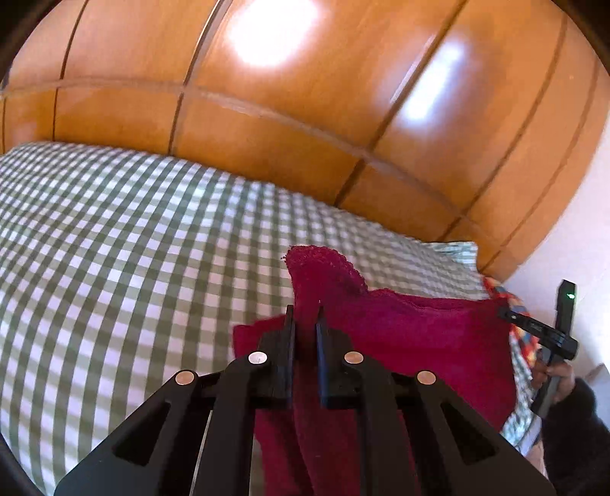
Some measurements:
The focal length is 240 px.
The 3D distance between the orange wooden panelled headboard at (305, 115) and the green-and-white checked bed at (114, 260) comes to 403 millimeters.
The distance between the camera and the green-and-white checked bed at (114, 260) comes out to 189 millimeters.
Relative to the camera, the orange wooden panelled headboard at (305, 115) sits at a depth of 400 millimeters.
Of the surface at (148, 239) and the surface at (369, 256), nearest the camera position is the surface at (148, 239).
